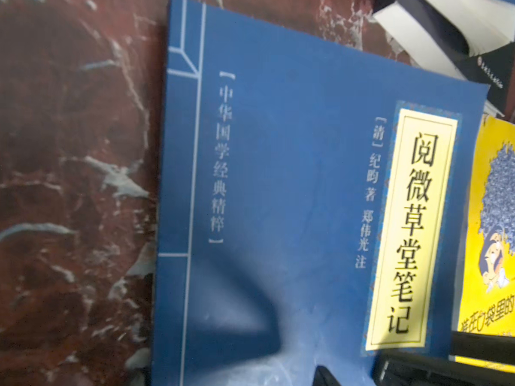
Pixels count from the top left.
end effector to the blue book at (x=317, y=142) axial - 3.7cm
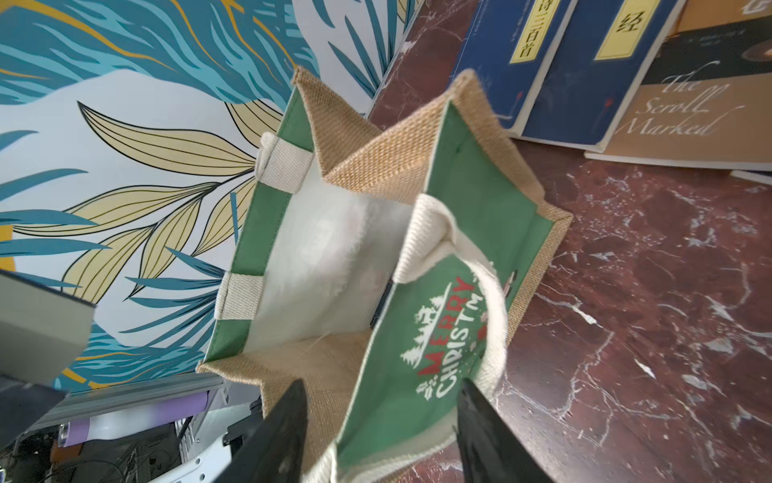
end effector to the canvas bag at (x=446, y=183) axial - 7.2cm
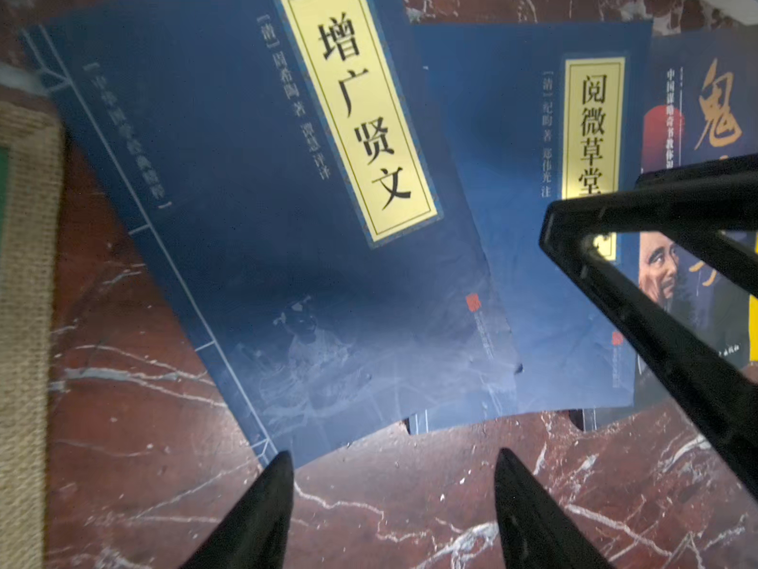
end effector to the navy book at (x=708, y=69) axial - 15.5cm
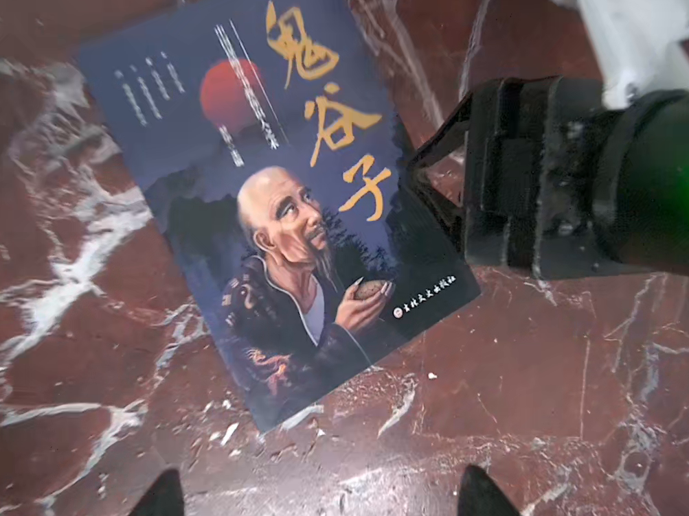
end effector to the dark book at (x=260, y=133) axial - 18.5cm
